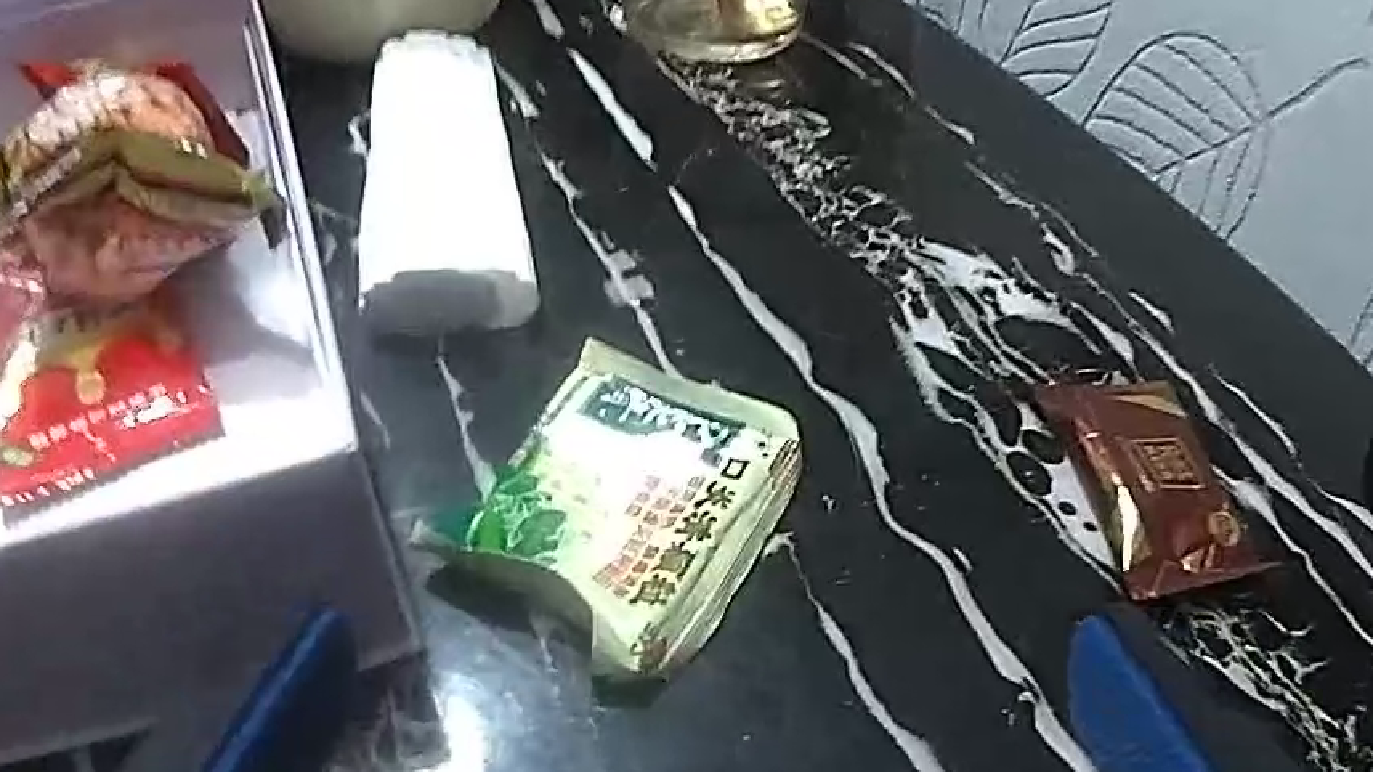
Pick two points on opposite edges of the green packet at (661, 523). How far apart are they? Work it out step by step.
True size ≈ 5.5 cm
Edges: (529, 432), (744, 581)
Size in the image = √((744 - 529)² + (581 - 432)²) = 262 px
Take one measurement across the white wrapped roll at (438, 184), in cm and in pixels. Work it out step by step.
True size ≈ 4.1 cm
Edges: (364, 187), (514, 182)
Size in the image = √((514 - 364)² + (187 - 182)²) = 150 px
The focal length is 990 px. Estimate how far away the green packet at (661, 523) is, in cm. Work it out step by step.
Depth = focal length × true size / size in the image = 990 × 5.5 / 262 = 20.8 cm
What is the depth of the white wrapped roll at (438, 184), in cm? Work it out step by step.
Depth = focal length × true size / size in the image = 990 × 4.1 / 150 = 27.1 cm
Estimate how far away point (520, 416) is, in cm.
22.1
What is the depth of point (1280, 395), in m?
0.250
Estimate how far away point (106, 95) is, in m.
0.189
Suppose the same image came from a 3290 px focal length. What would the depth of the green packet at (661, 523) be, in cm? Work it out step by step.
Depth = focal length × true size / size in the image = 3290 × 5.5 / 262 = 69.1 cm
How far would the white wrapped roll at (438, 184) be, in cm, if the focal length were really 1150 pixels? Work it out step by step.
Depth = focal length × true size / size in the image = 1150 × 4.1 / 150 = 31.4 cm
